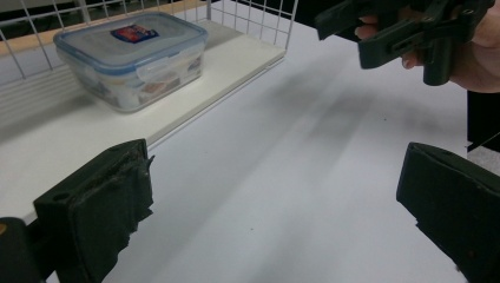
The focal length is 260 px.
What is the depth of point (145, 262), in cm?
16.1
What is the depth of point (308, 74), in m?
0.370
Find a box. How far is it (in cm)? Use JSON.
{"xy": [132, 56], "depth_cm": 21.8}
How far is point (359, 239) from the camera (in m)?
0.190
